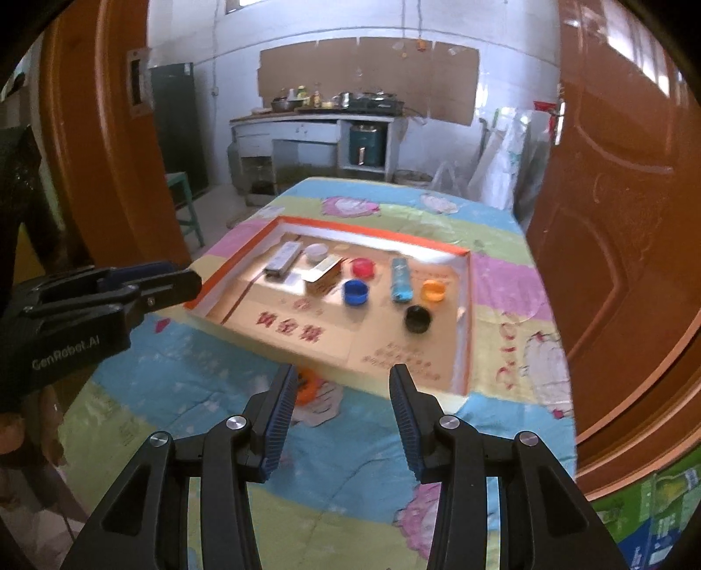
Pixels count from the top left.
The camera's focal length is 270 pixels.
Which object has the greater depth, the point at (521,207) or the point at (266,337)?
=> point at (521,207)
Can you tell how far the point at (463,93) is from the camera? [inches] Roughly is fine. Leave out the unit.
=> 55
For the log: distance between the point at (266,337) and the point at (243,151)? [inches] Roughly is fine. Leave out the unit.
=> 79
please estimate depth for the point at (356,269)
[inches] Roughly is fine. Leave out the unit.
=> 13
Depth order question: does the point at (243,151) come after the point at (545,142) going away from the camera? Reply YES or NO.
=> YES.
